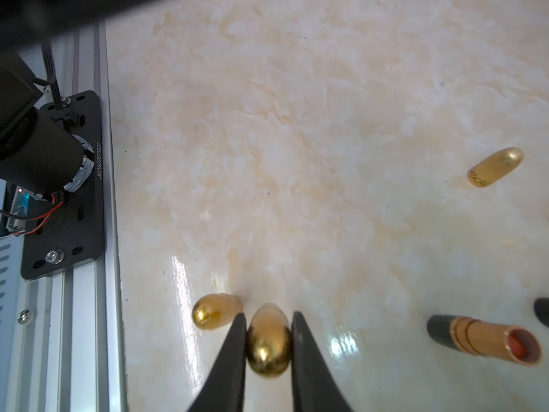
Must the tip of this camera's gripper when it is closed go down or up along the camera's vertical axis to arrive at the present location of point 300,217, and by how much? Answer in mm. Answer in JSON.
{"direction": "up", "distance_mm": 38}

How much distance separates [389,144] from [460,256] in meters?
0.11

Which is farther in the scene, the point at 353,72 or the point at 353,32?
the point at 353,32

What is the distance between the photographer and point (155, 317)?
0.626 ft

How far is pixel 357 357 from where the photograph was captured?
0.572 ft

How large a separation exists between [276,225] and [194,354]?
11.6 cm

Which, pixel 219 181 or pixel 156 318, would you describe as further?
pixel 219 181

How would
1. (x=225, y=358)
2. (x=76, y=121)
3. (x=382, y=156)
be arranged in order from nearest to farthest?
1. (x=225, y=358)
2. (x=382, y=156)
3. (x=76, y=121)

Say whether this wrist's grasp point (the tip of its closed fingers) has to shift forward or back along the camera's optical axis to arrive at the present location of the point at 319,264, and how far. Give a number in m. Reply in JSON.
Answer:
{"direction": "forward", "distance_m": 0.101}

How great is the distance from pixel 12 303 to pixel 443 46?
510 mm

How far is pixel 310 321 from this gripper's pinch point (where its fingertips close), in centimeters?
9.9

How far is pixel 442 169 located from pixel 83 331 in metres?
0.34

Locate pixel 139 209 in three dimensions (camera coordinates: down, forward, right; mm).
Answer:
(3, 225, -135)

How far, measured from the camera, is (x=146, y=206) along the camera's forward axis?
22.5 centimetres

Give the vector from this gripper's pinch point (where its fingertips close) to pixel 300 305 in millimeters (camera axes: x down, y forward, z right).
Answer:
(27, 91, 23)

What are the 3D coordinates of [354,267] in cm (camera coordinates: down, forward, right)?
(4.7, 19.6, 6.6)

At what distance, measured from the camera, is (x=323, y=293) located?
19.0 centimetres

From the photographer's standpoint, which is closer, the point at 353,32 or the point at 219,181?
the point at 219,181

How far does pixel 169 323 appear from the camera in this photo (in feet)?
0.62

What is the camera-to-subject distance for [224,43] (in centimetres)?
30.2

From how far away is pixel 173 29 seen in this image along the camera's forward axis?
31.8 centimetres

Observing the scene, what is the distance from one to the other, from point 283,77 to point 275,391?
0.943ft

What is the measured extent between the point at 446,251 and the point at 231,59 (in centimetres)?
30.3

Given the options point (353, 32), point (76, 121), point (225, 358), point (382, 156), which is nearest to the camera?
point (225, 358)

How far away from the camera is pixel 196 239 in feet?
0.69

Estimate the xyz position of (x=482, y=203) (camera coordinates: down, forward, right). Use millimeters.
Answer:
(-3, 209, 183)

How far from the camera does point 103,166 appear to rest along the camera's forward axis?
24.2 centimetres
